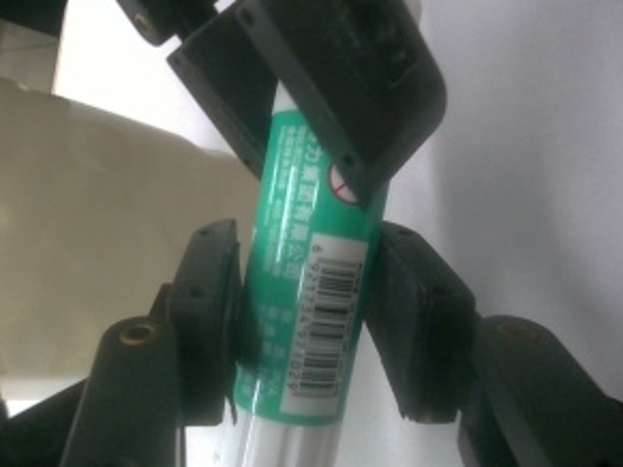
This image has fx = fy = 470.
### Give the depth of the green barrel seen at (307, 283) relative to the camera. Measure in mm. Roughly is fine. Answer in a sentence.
Looking through the camera, the green barrel seen at (307, 283) is about 75 mm away.

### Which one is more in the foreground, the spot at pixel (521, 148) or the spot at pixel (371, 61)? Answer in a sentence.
Between the spot at pixel (521, 148) and the spot at pixel (371, 61), the one that comes first in depth is the spot at pixel (371, 61).

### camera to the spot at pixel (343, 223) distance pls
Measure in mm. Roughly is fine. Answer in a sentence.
Seen from the camera, the spot at pixel (343, 223) lies at a depth of 75 mm.

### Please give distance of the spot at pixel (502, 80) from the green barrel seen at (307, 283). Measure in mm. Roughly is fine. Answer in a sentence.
The Euclidean distance from the spot at pixel (502, 80) to the green barrel seen at (307, 283) measures 93 mm.

